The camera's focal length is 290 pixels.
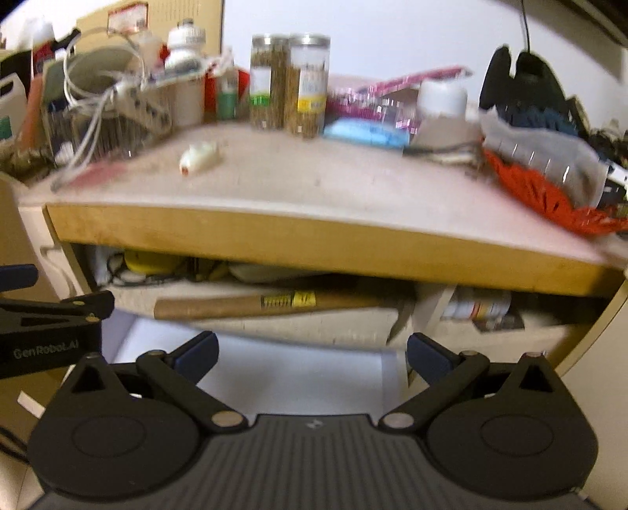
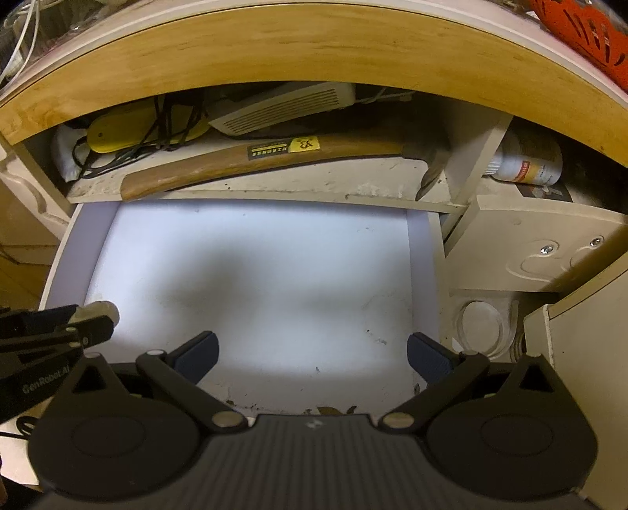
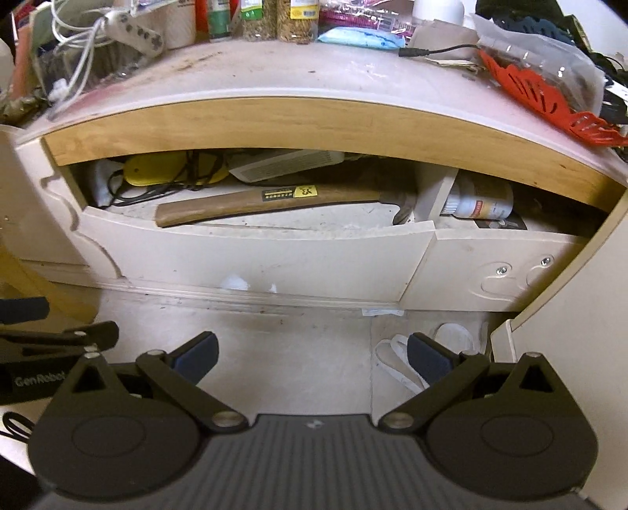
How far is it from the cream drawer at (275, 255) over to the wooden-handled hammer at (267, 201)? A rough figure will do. approx. 3 inches
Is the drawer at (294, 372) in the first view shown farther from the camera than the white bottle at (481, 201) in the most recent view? yep
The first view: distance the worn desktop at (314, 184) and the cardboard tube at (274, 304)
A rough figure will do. approx. 6 inches
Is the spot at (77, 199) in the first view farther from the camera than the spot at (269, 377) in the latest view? nope
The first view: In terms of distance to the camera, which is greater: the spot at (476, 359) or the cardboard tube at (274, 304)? the cardboard tube at (274, 304)
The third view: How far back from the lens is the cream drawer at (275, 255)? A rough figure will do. approx. 14 inches
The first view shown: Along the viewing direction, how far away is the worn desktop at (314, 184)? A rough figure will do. approx. 10 inches
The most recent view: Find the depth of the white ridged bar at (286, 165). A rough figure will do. approx. 14 inches
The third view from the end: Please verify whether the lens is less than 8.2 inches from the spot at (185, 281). nope
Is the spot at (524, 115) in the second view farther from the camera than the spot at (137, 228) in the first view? nope
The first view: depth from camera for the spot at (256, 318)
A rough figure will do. approx. 14 inches
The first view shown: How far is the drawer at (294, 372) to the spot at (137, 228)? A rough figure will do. approx. 11 inches
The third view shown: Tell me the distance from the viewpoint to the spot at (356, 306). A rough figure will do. approx. 18 inches
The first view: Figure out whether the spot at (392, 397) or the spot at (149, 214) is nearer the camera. the spot at (149, 214)
